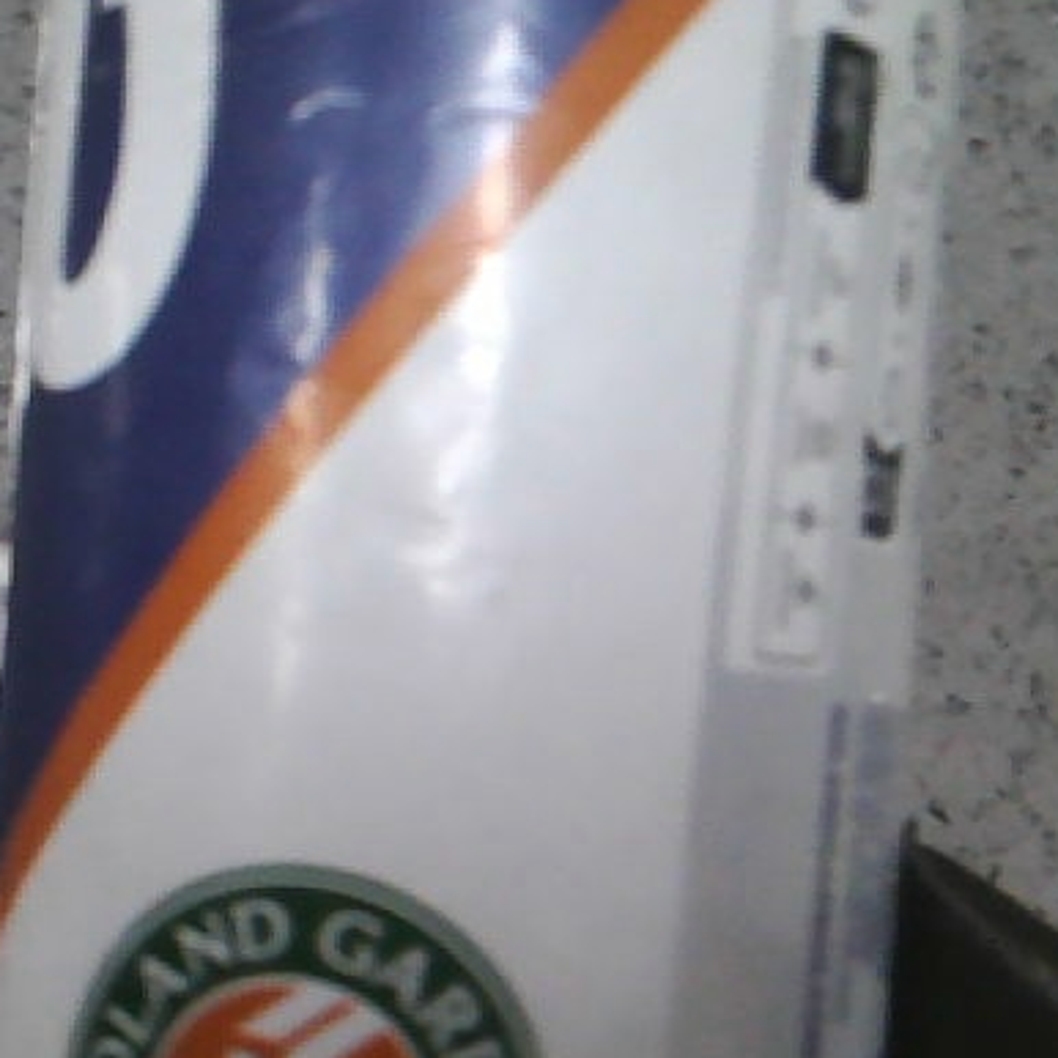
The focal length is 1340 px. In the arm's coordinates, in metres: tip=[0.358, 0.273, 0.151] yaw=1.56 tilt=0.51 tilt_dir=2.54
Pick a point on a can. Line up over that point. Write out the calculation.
Can: at (434, 872)
Spot straight below the gripper: (412, 960)
Gap right in the image ≈ -0.013 m
Gap up in the image ≈ 0.014 m
Image right, in the arm's axes = (cos(yaw), sin(yaw)) = (cos(1.56), sin(1.56)) = (0.011, 1.000)
Image up, in the arm's axes = (-sin(yaw), cos(yaw)) = (-1.000, 0.011)
Move = gap right · image right + gap up · image up = -0.013 · (0.011, 1.000) + 0.014 · (-1.000, 0.011) = (-0.014, -0.013) m
New position = tip + move = (0.358, 0.273) + (-0.014, -0.013) = (0.344, 0.260) m
Length of the move = √((-0.014)² + (-0.013)²) = 0.019 m
Lined up before the move (within 0.02 m)? 0.019 < 0.02, so yes
